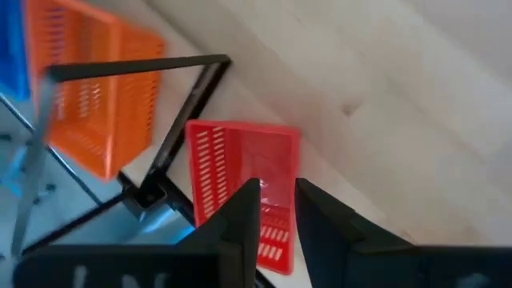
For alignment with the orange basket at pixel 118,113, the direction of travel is left.
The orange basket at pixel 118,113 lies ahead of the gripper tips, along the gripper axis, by 144 mm.
